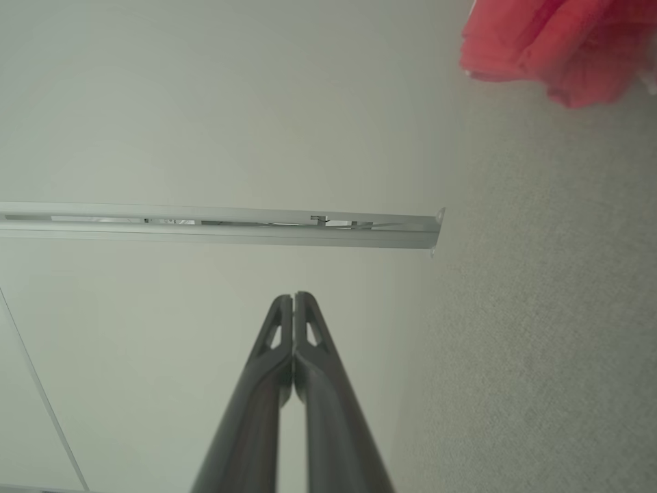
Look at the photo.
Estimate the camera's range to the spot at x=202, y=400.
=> roughly 819 mm
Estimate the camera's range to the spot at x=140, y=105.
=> roughly 602 mm
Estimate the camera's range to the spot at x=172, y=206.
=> roughly 667 mm
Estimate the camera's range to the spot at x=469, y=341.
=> roughly 283 mm
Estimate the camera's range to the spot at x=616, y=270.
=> roughly 163 mm
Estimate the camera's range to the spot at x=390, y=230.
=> roughly 724 mm
